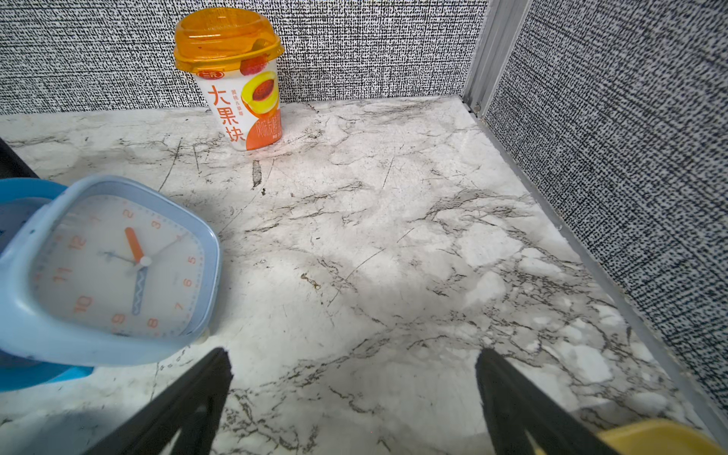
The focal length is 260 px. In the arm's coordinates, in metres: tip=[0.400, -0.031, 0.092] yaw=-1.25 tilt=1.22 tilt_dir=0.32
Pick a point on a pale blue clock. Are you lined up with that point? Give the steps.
Pale blue clock: at (113, 267)
Spot straight below the gripper: (355, 410)
Gap right in the image: about -0.123 m
Gap up in the image: about 0.043 m
Image right, in the arm's axes = (cos(yaw), sin(yaw)) = (cos(-1.25), sin(-1.25)) = (0.315, -0.949)
Image up, in the arm's axes = (-sin(yaw), cos(yaw)) = (0.949, 0.315)
Move = gap right * image right + gap up * image up = -0.123 * (0.315, -0.949) + 0.043 * (0.949, 0.315) = (0.002, 0.130) m
Goal = tip + move = (0.400, -0.031) + (0.002, 0.130) = (0.402, 0.099) m
Distance to move = sqrt(0.002^2 + 0.130^2) = 0.130 m
Lined up (within 0.02 m)? 0.130 >= 0.02, so no
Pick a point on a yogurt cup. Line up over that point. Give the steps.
Yogurt cup: at (236, 78)
Spot straight below the gripper: (355, 410)
Gap right in the image: about -0.116 m
Gap up in the image: about 0.227 m
Image right, in the arm's axes = (cos(yaw), sin(yaw)) = (cos(-1.25), sin(-1.25)) = (0.315, -0.949)
Image up, in the arm's axes = (-sin(yaw), cos(yaw)) = (0.949, 0.315)
Move = gap right * image right + gap up * image up = -0.116 * (0.315, -0.949) + 0.227 * (0.949, 0.315) = (0.179, 0.182) m
Goal = tip + move = (0.400, -0.031) + (0.179, 0.182) = (0.579, 0.151) m
Distance to move = sqrt(0.179^2 + 0.182^2) = 0.255 m
Already lined up (within 0.02 m)? 0.255 >= 0.02, so no
